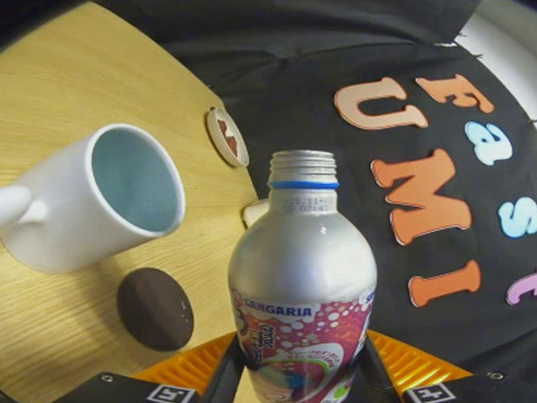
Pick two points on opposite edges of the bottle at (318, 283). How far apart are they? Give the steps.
Real size ≈ 6.2 cm
Edge pixels: (229, 283), (375, 283)
Size in the image = 375 - 229 = 146 px
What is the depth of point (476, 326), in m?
0.778
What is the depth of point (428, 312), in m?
0.799
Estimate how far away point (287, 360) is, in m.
0.110
